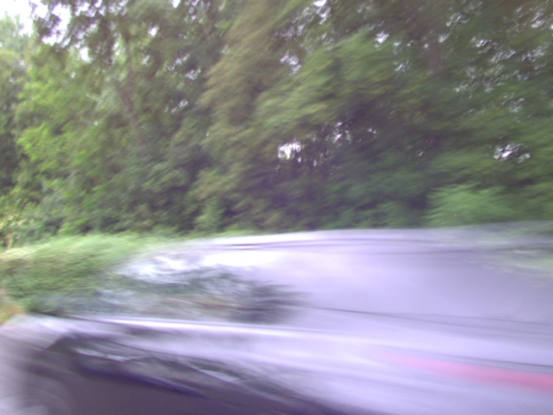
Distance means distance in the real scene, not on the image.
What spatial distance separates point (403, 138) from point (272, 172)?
13.5 ft

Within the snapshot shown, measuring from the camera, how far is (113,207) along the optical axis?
73.7 ft

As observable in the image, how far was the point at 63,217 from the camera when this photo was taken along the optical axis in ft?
84.6

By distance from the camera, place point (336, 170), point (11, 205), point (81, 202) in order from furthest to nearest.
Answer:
point (11, 205) > point (81, 202) > point (336, 170)

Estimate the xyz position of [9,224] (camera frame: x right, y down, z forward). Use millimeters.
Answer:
(-14646, 982, 29711)

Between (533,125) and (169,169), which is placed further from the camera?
(169,169)

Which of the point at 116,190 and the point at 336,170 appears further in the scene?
the point at 116,190

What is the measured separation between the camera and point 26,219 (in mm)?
26593

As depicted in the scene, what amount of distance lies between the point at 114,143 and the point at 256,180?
10115mm

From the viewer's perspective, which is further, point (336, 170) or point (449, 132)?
point (336, 170)

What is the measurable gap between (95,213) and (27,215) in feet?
23.6

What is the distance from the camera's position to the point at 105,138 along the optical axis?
25733 millimetres

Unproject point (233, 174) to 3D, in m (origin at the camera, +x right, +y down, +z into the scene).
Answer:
(-1.54, -1.14, 19.27)

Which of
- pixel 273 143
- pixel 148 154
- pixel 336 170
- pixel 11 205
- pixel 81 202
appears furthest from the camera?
pixel 11 205

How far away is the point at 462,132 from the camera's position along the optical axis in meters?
16.7

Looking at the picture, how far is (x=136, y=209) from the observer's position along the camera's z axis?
22264mm

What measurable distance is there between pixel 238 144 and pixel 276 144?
1.33 meters

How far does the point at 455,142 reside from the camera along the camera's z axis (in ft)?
48.0

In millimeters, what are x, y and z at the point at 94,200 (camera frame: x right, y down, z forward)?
(-8144, -261, 24104)

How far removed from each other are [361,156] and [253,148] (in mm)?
4105

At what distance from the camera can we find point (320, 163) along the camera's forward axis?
2124 cm

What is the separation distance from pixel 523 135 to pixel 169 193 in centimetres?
1295

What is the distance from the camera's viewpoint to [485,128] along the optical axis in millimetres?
13314
